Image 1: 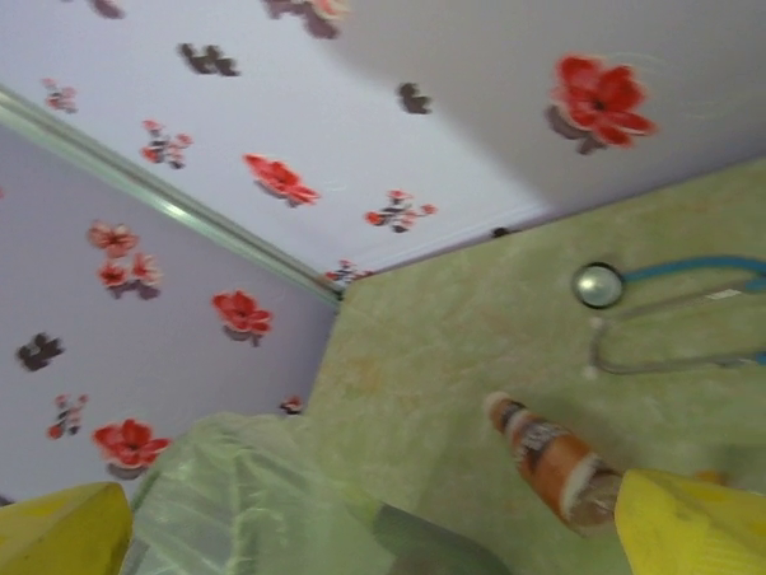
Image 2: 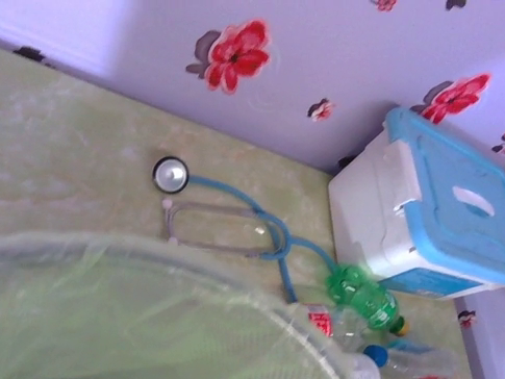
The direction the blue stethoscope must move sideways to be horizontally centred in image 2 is right.
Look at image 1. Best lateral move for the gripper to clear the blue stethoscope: left.
